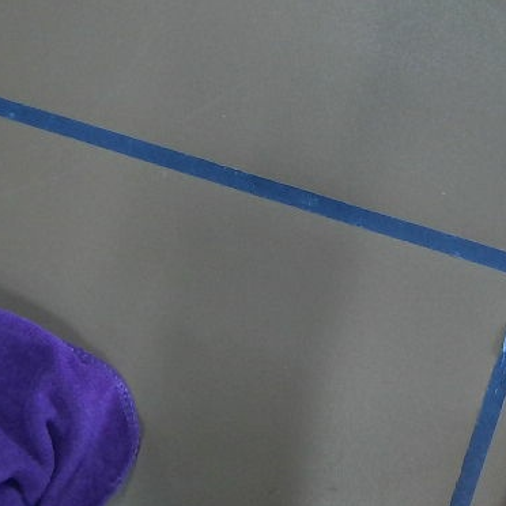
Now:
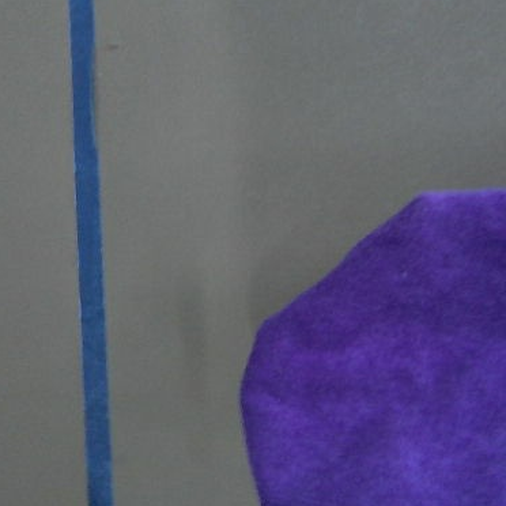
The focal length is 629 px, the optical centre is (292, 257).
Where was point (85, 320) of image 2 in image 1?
out of view
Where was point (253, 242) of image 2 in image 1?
out of view
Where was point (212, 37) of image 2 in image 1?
out of view
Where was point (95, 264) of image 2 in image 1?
out of view
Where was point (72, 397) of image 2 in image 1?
out of view
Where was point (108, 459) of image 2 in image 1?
out of view
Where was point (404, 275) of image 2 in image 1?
out of view
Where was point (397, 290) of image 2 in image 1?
out of view
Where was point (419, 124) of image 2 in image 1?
out of view
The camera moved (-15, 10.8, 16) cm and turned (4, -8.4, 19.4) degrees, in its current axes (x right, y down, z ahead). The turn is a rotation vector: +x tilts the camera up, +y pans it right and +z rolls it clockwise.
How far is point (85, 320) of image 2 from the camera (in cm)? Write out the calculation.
Match in image 1: out of view, so can't triangulate
Depth ~ 22.4 cm
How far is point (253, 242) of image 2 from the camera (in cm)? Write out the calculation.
Match in image 1: out of view, so can't triangulate
Depth ~ 21.0 cm
